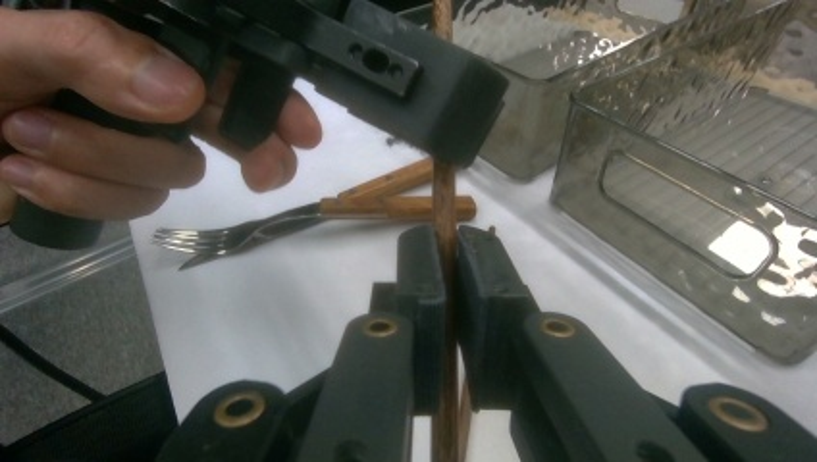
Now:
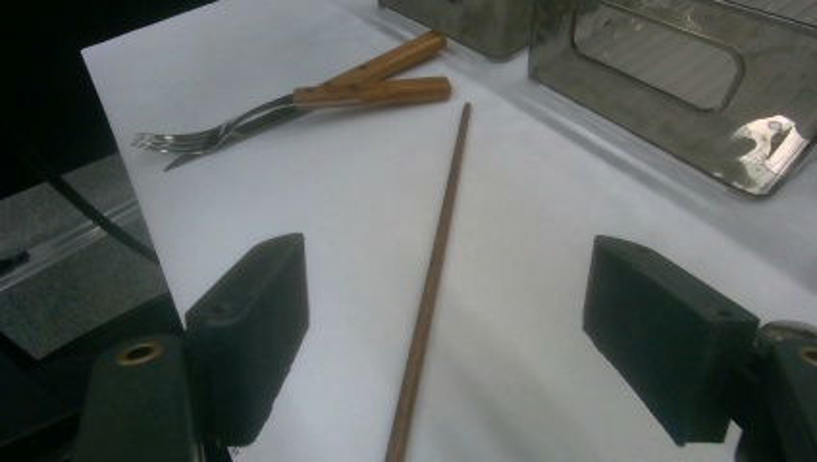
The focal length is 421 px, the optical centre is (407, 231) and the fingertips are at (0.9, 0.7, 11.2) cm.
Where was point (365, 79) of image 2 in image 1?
[389, 190]
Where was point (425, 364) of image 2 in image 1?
out of view
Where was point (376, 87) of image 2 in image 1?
[404, 203]
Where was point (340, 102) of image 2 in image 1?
[367, 216]
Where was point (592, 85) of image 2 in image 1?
[613, 219]
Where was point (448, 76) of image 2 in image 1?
[472, 194]
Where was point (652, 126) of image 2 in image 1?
[674, 271]
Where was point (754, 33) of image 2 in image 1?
[788, 223]
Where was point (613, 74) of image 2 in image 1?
[639, 220]
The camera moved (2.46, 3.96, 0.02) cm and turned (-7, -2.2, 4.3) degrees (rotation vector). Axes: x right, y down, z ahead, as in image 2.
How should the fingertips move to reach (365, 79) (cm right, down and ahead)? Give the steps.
In image 1: (389, 190)
Lens distortion: small
With the camera's turn undone = (389, 190) rotated by (7, 2.2, -4.3) degrees = (400, 138)
Shift in y = 138 - 79 = 59 px
Pixels from centre = 138 - 231 = -93 px
Depth = (focal length * move down - pixels from centre * move ahead) / shift = (421 * 3.96 - (-93) * 0.02) / 59 = (1667.16 - (-1.86)) / 59 = 1669.02 / 59 = 28.3 cm
Right of the camera = (x - centre x) * depth / focal length = (365 - 407) * 28.3 / 421 = -2.8 cm
Down from the camera = (y - centre y) * depth / focal length = (79 - 231) * 28.3 / 421 = -10.2 cm
From the fingertips = (right, down, depth) - fingertips = (-2.8, -10.2, 28.3) - (0.9, 0.7, 11.2) = (-3.7, -10.9, 17.1) cm
Between the fingers? no
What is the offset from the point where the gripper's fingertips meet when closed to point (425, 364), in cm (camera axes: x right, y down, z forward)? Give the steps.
In image 1: out of view, so can't triangulate
Depth ~ 16.7 cm
Right of the camera = (x - centre x) * depth / focal length = (425 - 407) * 16.7 / 421 = 0.7 cm
Down from the camera = (y - centre y) * depth / focal length = (364 - 231) * 16.7 / 421 = 5.3 cm
From the fingertips = (right, down, depth) - fingertips = (0.7, 5.3, 16.7) - (0.9, 0.7, 11.2) = (-0.2, 4.6, 5.5) cm
Between the fingers? no
